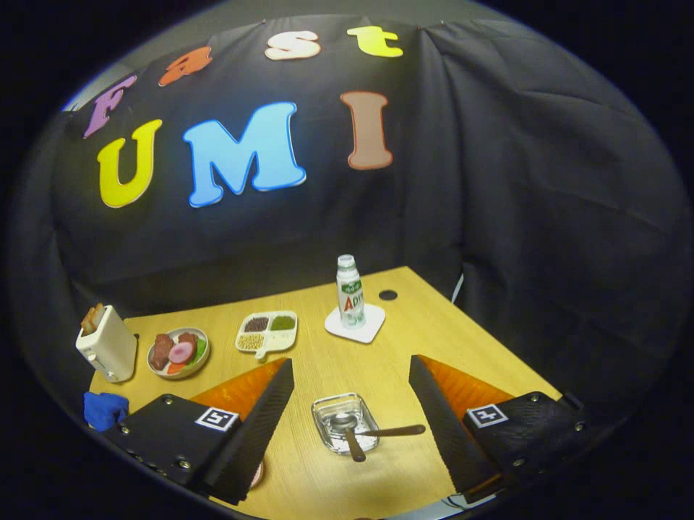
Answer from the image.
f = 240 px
[request] Seen from the camera, which is farther off, the surface at [319, 388] or the bottle at pixel [349, 292]?
[reply] the bottle at pixel [349, 292]
[request] Which is nearer in depth, the surface at [400, 396] or the white coaster at pixel [366, 332]?
[reply] the surface at [400, 396]
[request] Next: the surface at [172, 183] or the surface at [521, 367], which is closer to the camera?
[reply] the surface at [521, 367]
[request] Please tell me the depth of the table at pixel [405, 339] as seen from the camera. Report lengths in cm.
[reply] approx. 47.3 cm
[request] Give me the range from the camera to the surface at [437, 151]. Report lengths in cm.
[reply] approx. 62.3 cm
